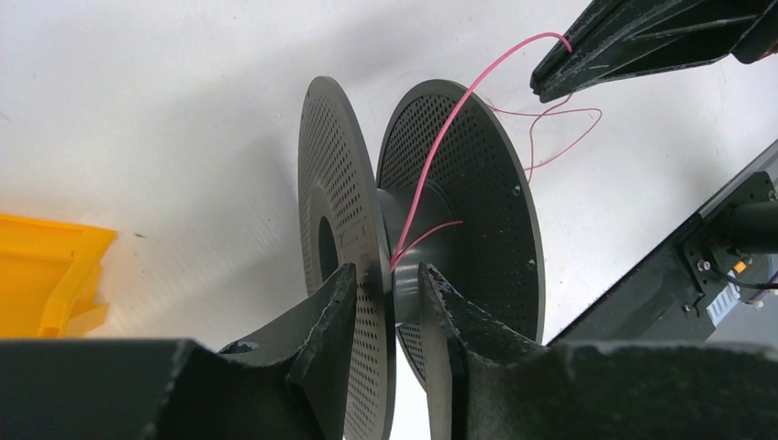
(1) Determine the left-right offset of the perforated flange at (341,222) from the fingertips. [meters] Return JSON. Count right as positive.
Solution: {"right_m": -0.021}
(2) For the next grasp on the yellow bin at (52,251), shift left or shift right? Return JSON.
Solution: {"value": "left"}
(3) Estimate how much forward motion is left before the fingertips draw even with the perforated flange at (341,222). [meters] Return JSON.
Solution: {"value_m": 0.025}
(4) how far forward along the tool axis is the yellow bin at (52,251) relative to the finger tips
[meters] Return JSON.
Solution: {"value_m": 0.049}
